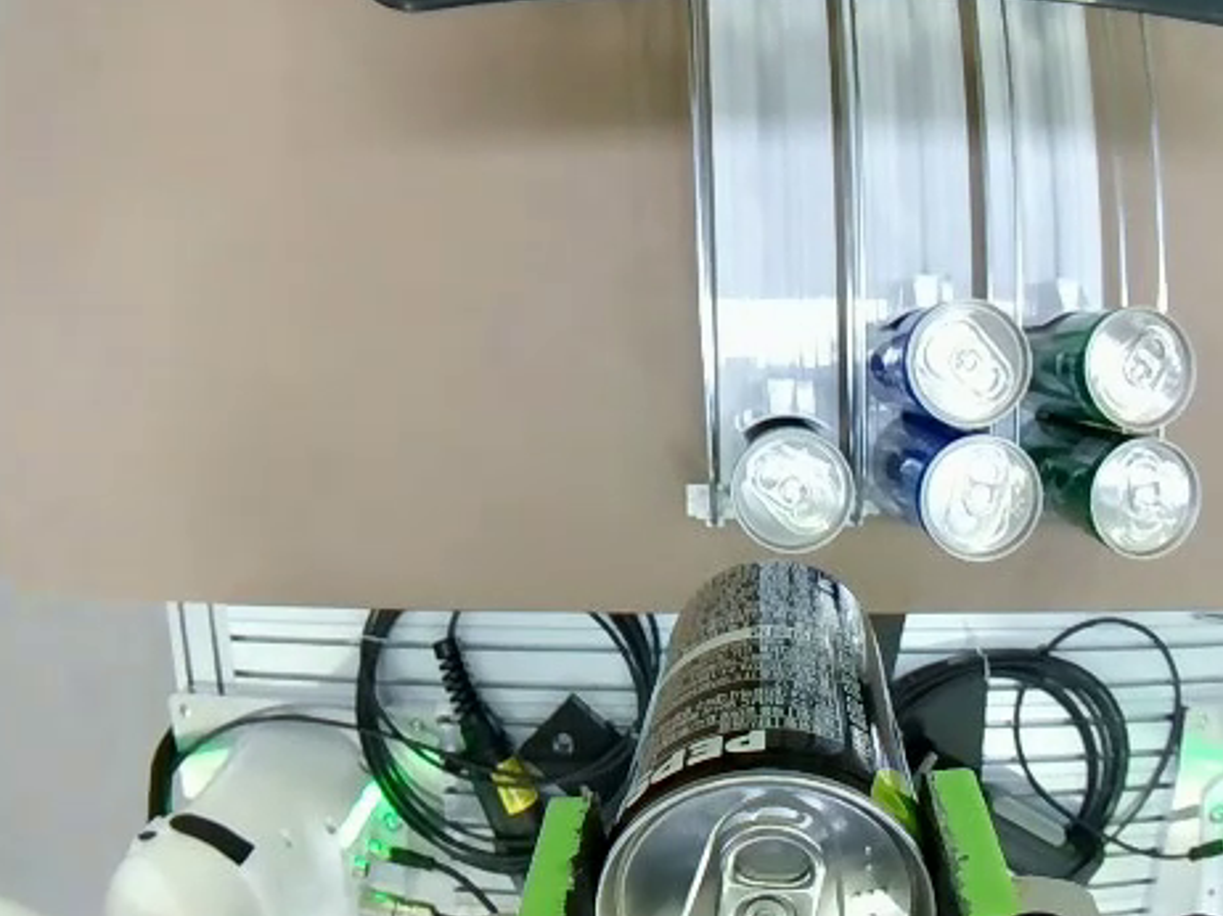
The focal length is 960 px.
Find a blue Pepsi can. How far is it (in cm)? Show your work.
Location: (967, 491)
Edges: (939, 548), (968, 435)
Size in pixels = √((968 - 939)² + (548 - 435)²) = 117 px
Real size ≈ 4.7 cm
Distance = focal length · real size / size in pixels = 960 · 4.7 / 117 = 38.6 cm
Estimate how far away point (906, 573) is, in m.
0.53
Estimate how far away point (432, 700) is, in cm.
70.8
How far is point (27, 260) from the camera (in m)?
0.51
